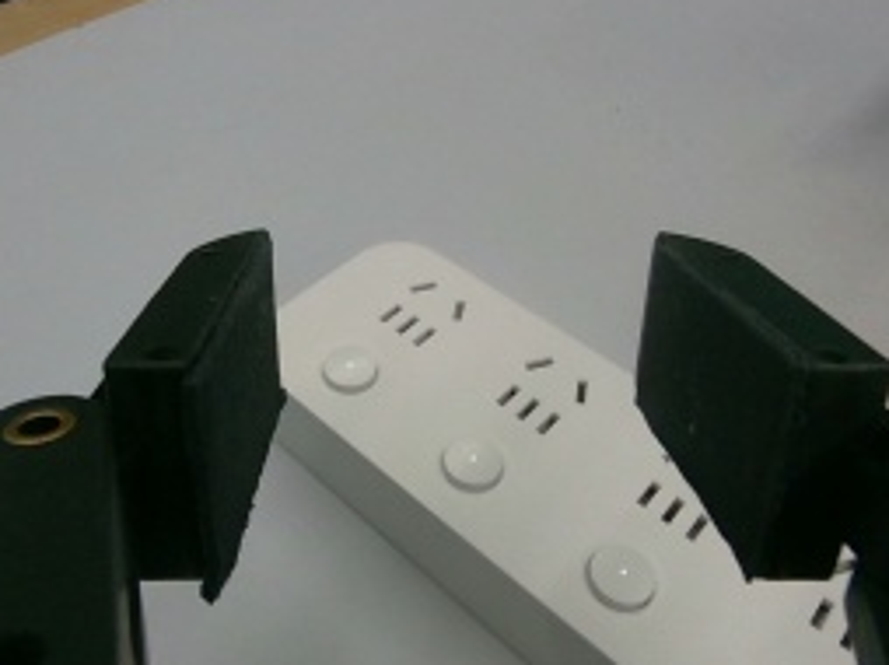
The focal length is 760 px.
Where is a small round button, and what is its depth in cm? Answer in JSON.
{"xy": [621, 572], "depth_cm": 16.6}
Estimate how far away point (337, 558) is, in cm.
20.1
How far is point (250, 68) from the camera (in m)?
0.38
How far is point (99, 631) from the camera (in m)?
0.05
